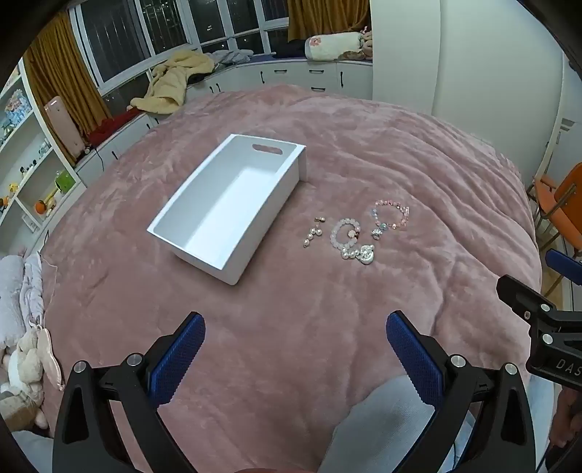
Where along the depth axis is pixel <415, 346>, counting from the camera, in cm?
7.9 centimeters.

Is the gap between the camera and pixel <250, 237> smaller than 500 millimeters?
Yes.

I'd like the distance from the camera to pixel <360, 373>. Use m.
0.272 meters.

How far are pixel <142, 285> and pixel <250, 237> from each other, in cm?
26.9 centimeters.

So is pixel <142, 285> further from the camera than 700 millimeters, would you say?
No.

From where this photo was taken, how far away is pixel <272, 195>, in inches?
15.0 inches.

